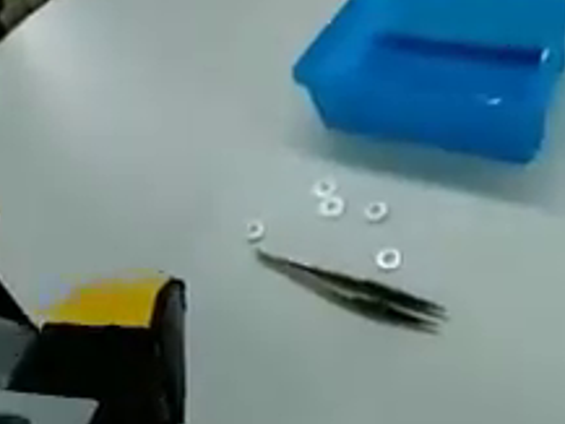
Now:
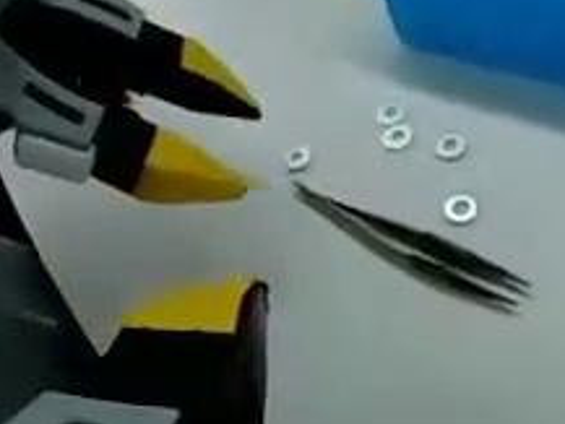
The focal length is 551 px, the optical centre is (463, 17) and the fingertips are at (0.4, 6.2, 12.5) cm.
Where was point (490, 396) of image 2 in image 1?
[428, 396]
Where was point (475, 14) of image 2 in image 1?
[385, 100]
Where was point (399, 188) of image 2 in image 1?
[338, 247]
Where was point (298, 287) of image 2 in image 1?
[268, 331]
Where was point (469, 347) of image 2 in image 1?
[405, 366]
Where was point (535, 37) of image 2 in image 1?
[435, 118]
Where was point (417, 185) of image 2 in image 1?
[353, 243]
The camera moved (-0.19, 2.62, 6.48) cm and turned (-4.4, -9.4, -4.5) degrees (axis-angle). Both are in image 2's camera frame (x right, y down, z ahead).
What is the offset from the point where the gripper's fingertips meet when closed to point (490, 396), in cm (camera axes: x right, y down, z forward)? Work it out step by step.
In image 1: (428, 396)
Lens distortion: too large to triangulate
Depth ≈ 16.1 cm
Right of the camera ≈ 0.9 cm
Down from the camera ≈ 13.4 cm
Offset = (right, down, depth) - fingertips = (0.9, 13.4, 16.1) - (0.4, 6.2, 12.5) = (0.5, 7.2, 3.6) cm
Between the fingers? no
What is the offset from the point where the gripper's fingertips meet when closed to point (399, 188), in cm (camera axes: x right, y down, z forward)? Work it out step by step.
In image 1: (338, 247)
Lens distortion: too large to triangulate
Depth ≈ 24.3 cm
Right of the camera ≈ -2.9 cm
Down from the camera ≈ 7.8 cm
Offset = (right, down, depth) - fingertips = (-2.9, 7.8, 24.3) - (0.4, 6.2, 12.5) = (-3.3, 1.6, 11.8) cm
Between the fingers? no
